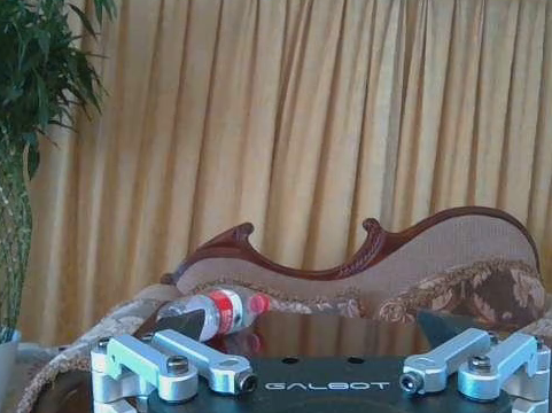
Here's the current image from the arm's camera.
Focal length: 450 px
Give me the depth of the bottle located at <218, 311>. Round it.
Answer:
I'd estimate 0.6m.
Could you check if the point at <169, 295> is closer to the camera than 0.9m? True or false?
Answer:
false
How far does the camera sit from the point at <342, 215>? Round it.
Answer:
Somewhere near 2.5m.
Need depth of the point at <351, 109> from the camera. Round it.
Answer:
About 2.5m from the camera.
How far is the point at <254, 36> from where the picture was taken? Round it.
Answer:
The depth is 2.5m.
